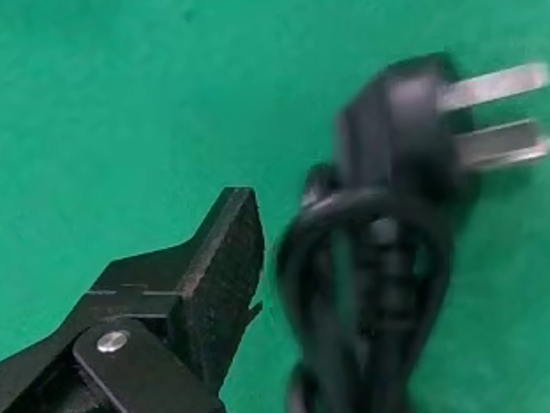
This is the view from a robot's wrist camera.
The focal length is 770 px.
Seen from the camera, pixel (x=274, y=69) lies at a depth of 20 cm.
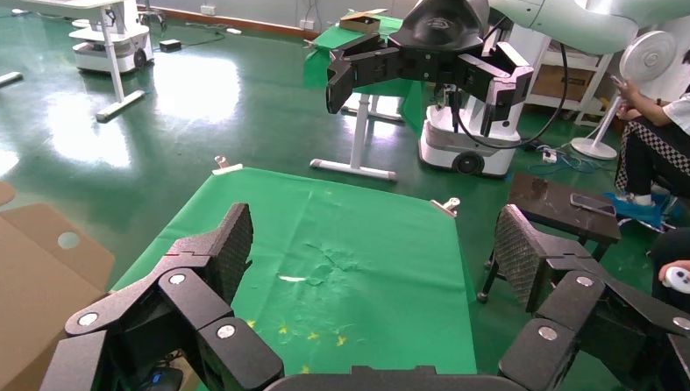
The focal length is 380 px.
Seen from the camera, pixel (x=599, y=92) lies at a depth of 318 cm.
